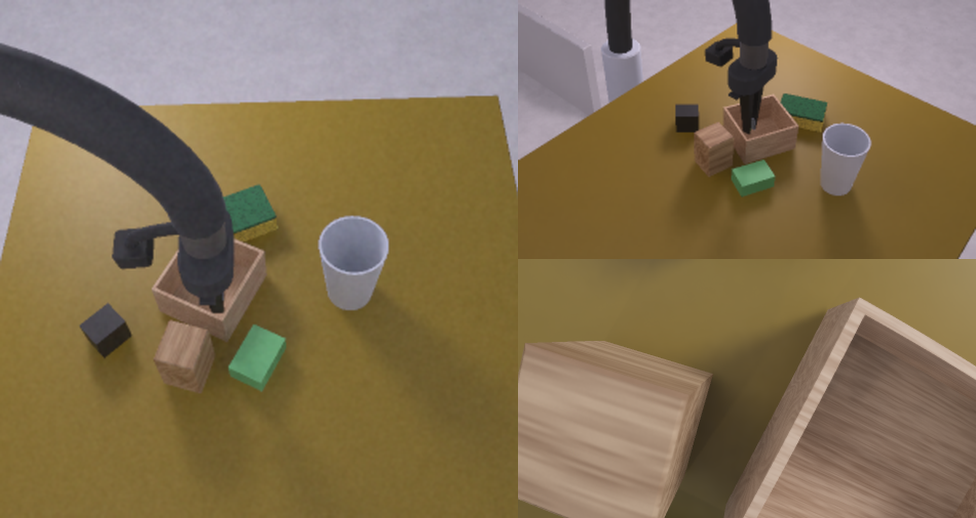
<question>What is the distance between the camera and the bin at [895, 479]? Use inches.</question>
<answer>7.8 in.</answer>
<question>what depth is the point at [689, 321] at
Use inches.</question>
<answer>7.6 in.</answer>
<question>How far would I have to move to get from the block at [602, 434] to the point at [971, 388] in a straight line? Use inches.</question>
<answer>5.4 in.</answer>
